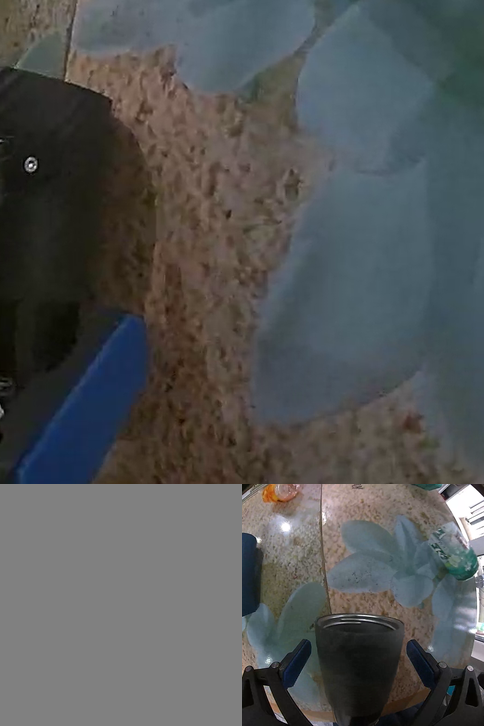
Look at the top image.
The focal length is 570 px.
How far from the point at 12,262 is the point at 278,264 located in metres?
0.11

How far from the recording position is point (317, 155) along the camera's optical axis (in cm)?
21.6

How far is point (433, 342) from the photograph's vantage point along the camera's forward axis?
0.19m

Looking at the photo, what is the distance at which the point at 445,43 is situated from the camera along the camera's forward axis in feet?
0.62

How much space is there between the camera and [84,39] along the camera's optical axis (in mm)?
295

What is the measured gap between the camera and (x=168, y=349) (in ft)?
0.83

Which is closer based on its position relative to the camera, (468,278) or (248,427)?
(468,278)

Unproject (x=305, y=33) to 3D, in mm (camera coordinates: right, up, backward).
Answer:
(24, 85, -221)

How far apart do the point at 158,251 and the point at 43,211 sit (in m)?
0.06

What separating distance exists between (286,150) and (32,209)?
0.11 m

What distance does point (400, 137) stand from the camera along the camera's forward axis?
0.20m

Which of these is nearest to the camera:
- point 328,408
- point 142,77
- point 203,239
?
point 328,408

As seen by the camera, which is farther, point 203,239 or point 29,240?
point 203,239

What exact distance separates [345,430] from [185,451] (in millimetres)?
80

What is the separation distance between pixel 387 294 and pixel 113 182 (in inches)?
5.72

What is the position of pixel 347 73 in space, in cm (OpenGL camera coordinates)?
(4.0, 6.5, -21.1)

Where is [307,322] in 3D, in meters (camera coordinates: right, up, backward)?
(0.024, -0.031, -0.217)

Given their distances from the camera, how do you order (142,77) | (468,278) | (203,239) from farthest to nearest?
1. (142,77)
2. (203,239)
3. (468,278)

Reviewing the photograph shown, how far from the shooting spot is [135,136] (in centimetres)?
26.8

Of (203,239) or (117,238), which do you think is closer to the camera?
(203,239)

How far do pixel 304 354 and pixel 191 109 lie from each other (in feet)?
0.38

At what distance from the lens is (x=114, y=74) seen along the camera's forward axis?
0.28 m

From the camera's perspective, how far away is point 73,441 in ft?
0.30
